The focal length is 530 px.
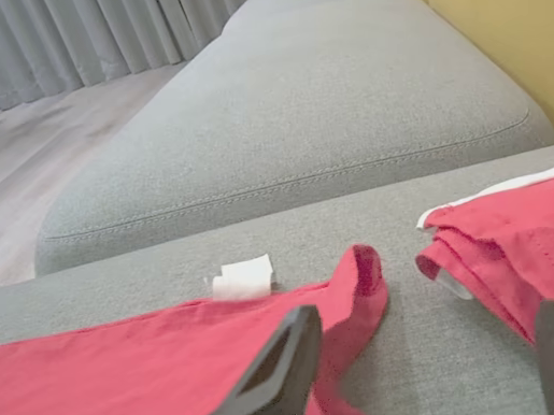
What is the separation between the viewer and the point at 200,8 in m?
3.565

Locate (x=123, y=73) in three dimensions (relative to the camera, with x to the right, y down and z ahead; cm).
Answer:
(-91.2, -81.4, 377.0)

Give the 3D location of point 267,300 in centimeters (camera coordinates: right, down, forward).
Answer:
(-0.4, 4.1, 24.1)

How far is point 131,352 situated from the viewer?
0.796 ft

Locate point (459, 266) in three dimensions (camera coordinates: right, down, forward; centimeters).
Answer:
(6.4, 2.0, 18.0)

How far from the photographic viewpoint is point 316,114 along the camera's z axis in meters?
0.582

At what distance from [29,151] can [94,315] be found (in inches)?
98.10

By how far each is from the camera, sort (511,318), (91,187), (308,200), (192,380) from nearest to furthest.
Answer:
(511,318) → (192,380) → (308,200) → (91,187)

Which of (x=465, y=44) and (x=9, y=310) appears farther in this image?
(x=465, y=44)

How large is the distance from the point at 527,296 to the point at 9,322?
287mm

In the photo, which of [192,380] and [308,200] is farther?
[308,200]

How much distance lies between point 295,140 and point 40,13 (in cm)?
353.8

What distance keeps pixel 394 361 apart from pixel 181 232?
0.384m

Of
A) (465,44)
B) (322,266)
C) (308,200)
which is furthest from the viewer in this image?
(465,44)

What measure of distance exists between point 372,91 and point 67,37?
3.471 m

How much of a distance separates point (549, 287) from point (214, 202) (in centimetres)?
42.0

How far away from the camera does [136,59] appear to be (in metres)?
3.723

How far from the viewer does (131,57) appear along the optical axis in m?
3.720

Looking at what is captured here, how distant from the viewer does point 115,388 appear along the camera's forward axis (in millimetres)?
223

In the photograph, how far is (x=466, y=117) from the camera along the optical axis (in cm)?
50.8

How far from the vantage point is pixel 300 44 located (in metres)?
0.927

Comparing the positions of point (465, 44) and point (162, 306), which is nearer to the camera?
point (162, 306)

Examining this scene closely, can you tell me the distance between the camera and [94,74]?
3779 millimetres
